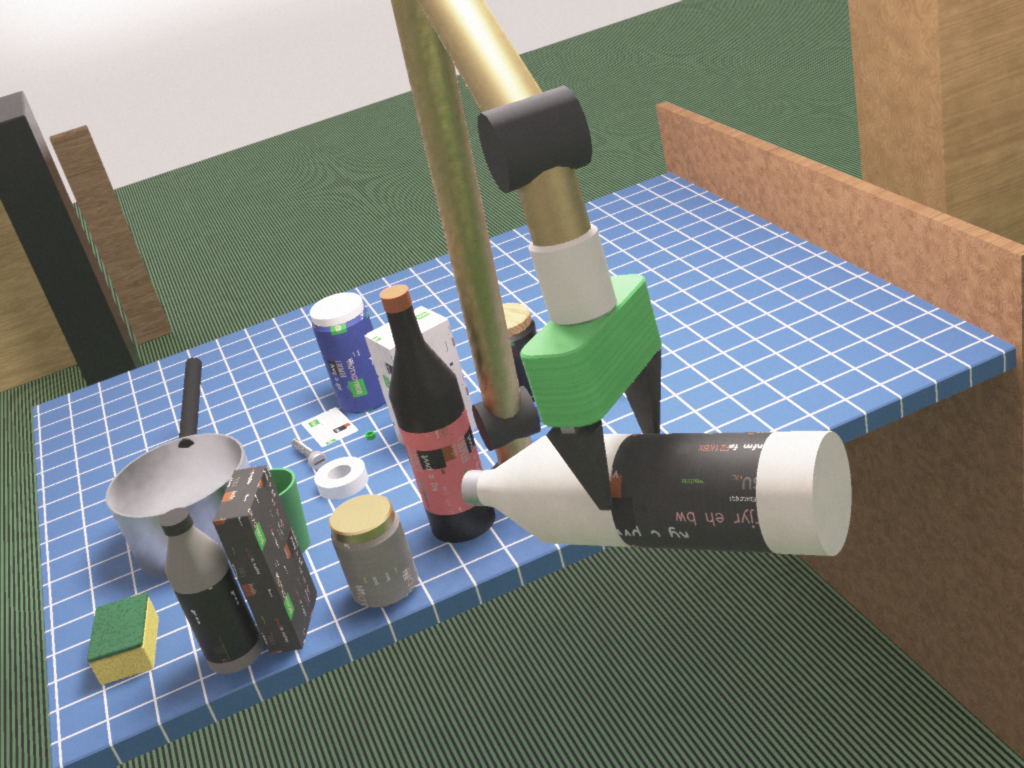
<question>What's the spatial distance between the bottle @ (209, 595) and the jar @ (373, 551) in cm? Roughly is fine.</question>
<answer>17 cm</answer>
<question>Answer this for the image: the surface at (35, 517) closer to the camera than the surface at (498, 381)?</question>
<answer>nope</answer>
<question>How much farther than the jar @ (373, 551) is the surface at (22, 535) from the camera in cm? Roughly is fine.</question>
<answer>175 cm</answer>
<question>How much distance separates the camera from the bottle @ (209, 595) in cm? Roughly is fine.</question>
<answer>118 cm</answer>
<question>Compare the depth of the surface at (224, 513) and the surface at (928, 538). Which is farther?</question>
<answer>the surface at (928, 538)</answer>
